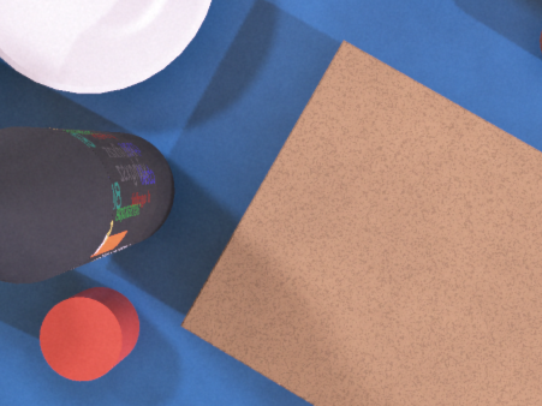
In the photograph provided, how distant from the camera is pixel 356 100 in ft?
1.444

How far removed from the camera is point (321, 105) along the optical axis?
44.2cm

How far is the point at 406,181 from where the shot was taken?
44.0 centimetres

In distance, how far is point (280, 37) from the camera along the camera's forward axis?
478 millimetres

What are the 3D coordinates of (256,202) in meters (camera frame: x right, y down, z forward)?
(-0.007, 0.000, 0.448)

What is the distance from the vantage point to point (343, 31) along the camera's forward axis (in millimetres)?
475

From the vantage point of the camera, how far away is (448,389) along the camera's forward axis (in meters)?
0.444

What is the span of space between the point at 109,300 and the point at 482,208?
0.190 metres

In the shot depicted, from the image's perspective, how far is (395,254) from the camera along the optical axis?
443 millimetres

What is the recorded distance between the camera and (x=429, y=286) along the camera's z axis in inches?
17.39

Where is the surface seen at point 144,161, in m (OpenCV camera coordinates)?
(-0.060, -0.020, 0.442)

